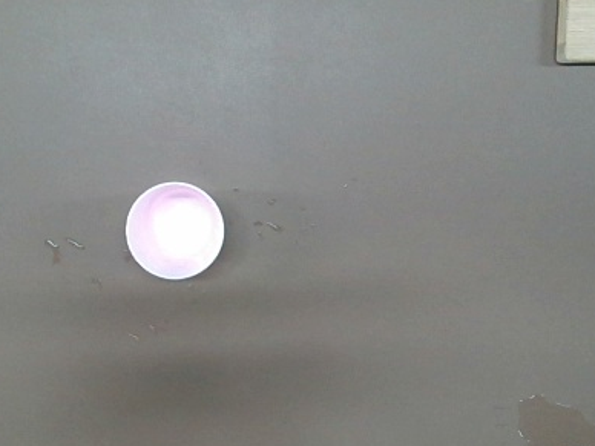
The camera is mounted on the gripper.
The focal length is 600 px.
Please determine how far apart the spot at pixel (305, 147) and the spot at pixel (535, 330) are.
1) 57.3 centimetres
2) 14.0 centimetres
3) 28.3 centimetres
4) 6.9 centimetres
3
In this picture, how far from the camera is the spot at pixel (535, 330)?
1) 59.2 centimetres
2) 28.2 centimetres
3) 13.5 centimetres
1
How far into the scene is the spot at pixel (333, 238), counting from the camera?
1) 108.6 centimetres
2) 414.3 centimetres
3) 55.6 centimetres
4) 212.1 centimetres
3
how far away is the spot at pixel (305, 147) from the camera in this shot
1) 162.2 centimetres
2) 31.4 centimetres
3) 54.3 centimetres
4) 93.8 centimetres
3
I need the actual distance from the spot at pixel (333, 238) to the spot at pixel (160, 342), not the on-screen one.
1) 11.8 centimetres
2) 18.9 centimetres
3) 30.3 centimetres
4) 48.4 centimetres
2
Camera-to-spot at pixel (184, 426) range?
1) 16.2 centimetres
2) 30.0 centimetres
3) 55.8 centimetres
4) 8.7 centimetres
3
